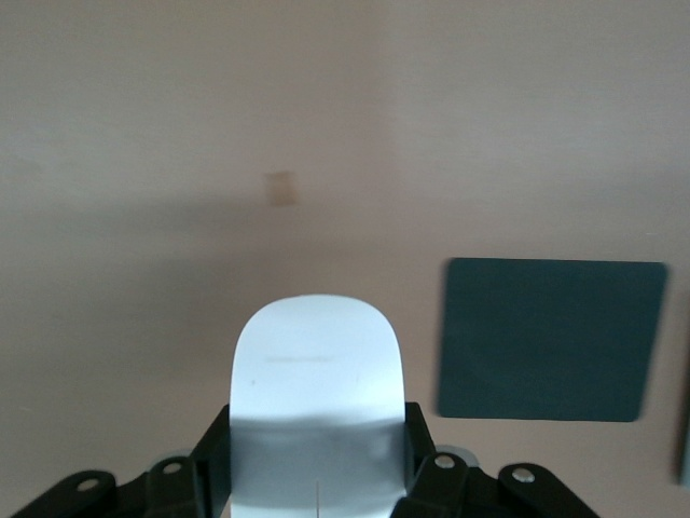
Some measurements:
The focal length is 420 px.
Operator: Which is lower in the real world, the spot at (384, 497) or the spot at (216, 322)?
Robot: the spot at (216, 322)
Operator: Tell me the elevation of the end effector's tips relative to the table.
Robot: 223 mm
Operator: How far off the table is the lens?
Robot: 367 mm
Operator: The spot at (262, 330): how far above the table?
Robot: 233 mm
